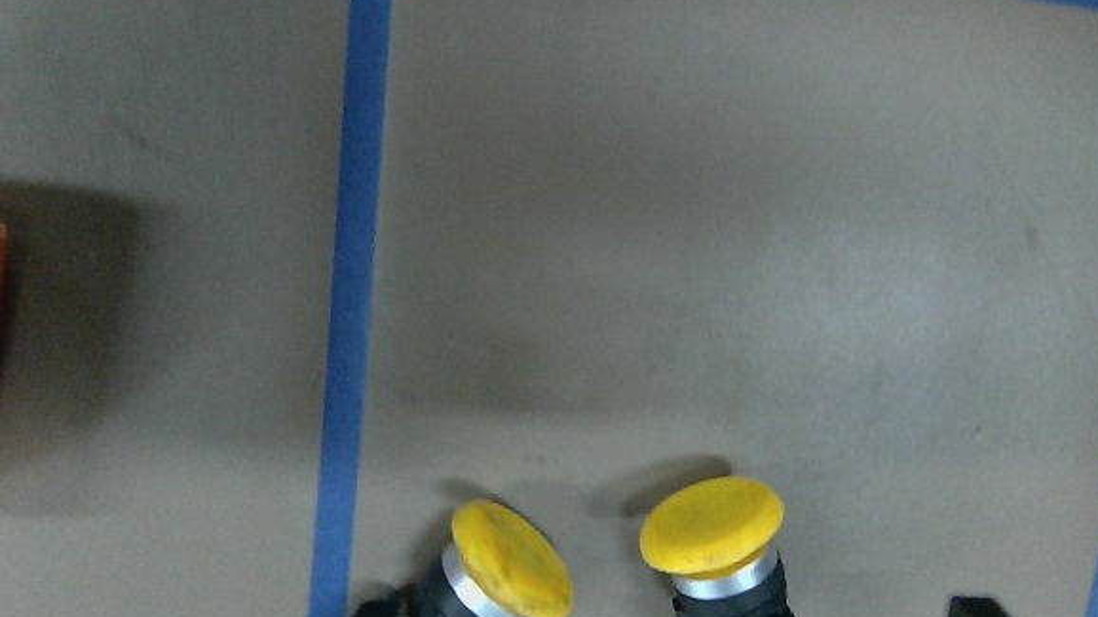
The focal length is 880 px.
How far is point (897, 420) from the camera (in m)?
0.26
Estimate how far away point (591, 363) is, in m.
0.24
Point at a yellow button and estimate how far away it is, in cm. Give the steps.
Location: (508, 557)
Opposite edges: (459, 509), (566, 616)
Apparent span = sqrt((566 - 459)^2 + (616 - 509)^2) = 151 px
True span ≈ 3.7 cm
Depth = focal length * true span / apparent span = 880 * 3.7 / 151 = 21.6 cm
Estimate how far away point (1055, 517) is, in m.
0.27
